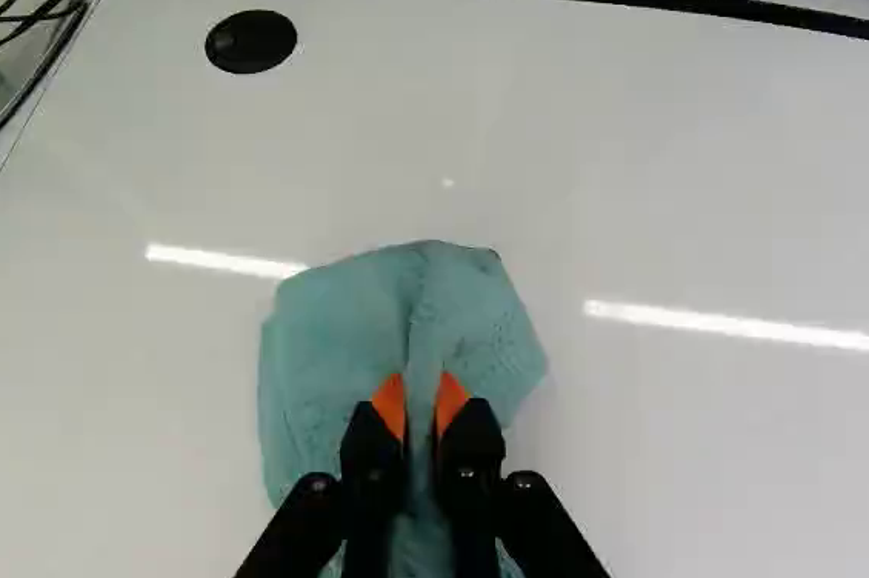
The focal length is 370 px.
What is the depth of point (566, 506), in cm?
21.8
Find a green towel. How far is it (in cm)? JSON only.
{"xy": [334, 328], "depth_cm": 18.6}
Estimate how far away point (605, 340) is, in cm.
25.3
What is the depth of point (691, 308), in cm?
26.2
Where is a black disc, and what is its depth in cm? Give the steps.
Location: (251, 43)
Edges: (206, 42), (296, 42)
Span in the image = 296 - 206 = 90 px
Real span ≈ 8.8 cm
Distance from the camera = focal length * real span / span in the image = 370 * 8.8 / 90 = 36.2 cm
